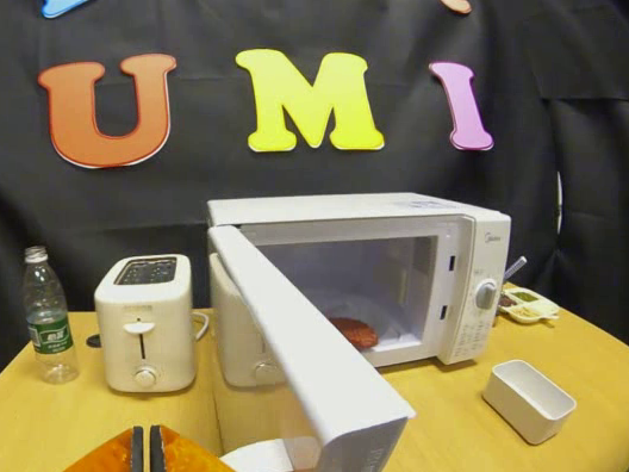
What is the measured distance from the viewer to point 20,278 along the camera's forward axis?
1.981 ft

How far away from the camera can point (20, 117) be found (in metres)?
0.570

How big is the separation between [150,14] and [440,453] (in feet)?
3.296

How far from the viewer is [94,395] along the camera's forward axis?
0.363 meters

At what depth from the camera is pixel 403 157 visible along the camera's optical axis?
0.943 m

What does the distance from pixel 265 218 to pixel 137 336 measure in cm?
20.3

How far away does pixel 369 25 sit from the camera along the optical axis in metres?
0.890

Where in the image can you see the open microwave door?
[310, 365]

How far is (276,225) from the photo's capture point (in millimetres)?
384

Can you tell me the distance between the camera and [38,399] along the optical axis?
1.060ft

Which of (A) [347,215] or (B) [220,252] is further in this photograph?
(A) [347,215]

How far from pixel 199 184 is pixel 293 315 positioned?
641 millimetres

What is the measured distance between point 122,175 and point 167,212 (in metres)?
0.128

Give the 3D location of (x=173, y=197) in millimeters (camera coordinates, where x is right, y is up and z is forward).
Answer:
(-282, 92, 731)

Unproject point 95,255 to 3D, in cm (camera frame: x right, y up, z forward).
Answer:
(-43.2, -4.2, 66.6)

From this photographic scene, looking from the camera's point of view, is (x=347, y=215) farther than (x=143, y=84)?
No

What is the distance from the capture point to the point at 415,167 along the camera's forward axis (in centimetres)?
95.7

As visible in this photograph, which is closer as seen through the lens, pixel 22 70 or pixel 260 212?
pixel 260 212
